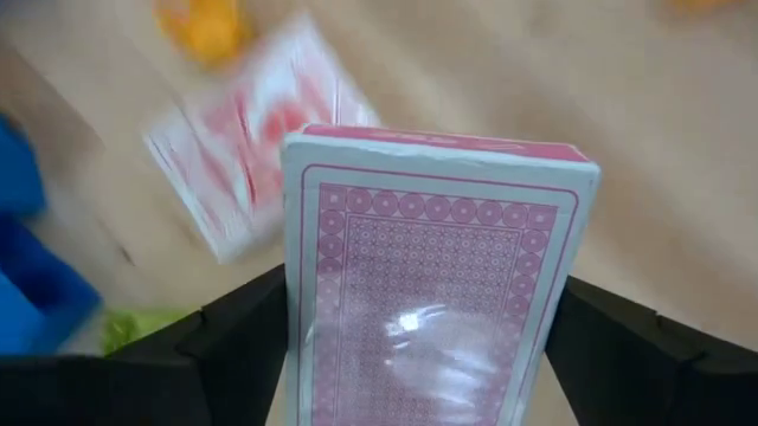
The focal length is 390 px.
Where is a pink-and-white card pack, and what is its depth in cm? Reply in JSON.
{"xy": [438, 296], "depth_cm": 8.9}
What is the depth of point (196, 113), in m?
0.171
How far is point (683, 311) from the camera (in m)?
0.172
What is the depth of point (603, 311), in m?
0.076
